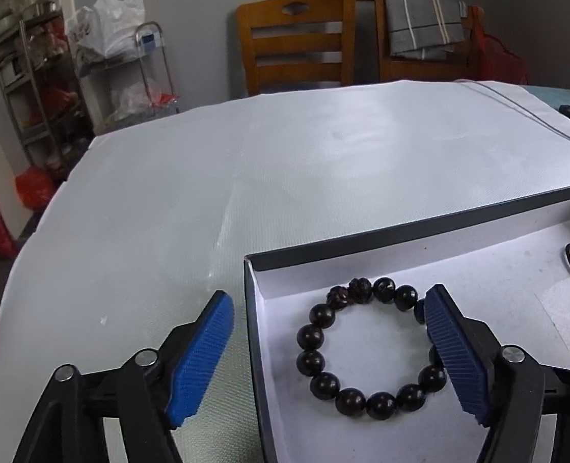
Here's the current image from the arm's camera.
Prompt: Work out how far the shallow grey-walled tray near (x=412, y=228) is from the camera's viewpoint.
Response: 0.172 metres.

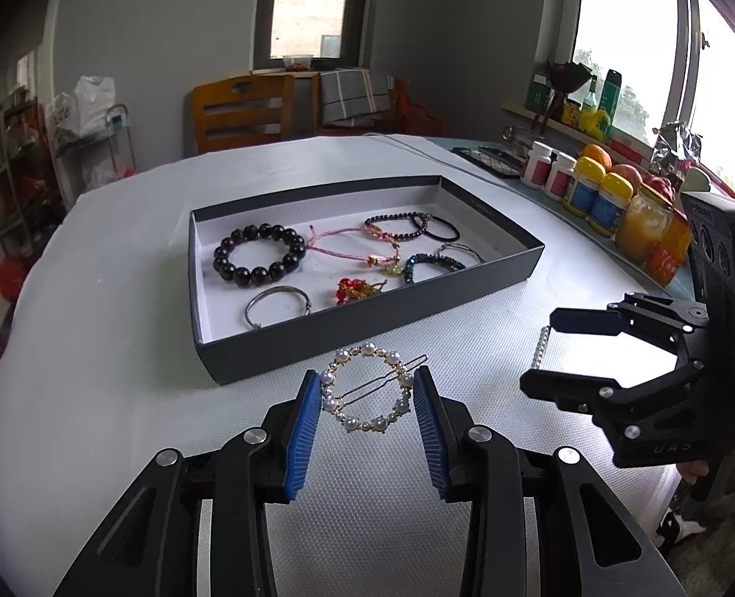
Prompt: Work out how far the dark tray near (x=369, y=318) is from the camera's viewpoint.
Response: 0.191 metres.

